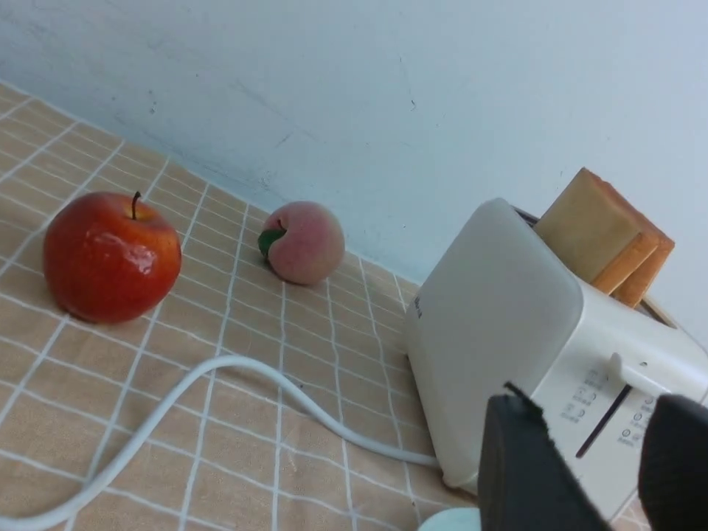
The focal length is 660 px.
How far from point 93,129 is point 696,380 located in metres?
0.57

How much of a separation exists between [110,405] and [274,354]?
160 millimetres

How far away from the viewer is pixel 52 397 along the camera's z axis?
342 millimetres

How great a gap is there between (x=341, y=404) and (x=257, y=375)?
0.07m

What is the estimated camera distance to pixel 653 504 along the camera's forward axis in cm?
11.1

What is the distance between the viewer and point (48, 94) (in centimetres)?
69.4

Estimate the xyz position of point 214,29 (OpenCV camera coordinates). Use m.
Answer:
(-0.143, -0.241, 0.684)

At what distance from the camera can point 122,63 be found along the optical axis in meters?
0.69

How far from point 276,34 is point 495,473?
656 millimetres

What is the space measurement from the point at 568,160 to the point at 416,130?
0.18m

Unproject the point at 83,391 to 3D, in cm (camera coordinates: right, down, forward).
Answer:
(-14.7, 6.8, 35.9)

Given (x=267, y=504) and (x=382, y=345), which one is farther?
(x=382, y=345)

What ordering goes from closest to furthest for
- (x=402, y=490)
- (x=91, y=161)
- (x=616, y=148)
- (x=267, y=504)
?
(x=267, y=504)
(x=402, y=490)
(x=91, y=161)
(x=616, y=148)

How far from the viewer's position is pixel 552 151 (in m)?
0.77

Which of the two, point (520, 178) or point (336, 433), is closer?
point (336, 433)

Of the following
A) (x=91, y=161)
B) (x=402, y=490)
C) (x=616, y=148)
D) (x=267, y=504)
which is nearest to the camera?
(x=267, y=504)

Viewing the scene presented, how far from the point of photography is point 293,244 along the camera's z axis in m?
0.58

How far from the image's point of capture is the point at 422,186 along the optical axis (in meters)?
0.78

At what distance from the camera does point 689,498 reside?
0.10 meters

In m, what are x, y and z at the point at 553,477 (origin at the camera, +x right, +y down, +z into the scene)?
(0.027, 0.029, 0.091)

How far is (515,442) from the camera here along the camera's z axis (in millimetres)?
98

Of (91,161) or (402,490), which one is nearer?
(402,490)

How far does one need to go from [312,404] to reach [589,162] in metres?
0.48
